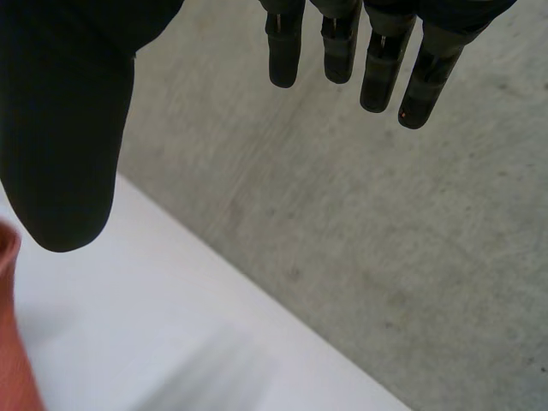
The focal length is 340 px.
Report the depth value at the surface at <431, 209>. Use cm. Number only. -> 60.8
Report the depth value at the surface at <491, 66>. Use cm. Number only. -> 56.7
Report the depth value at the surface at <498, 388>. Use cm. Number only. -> 59.0
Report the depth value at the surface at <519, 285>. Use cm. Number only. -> 57.2
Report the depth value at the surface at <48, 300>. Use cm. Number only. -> 40.4
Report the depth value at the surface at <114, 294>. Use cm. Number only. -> 47.1
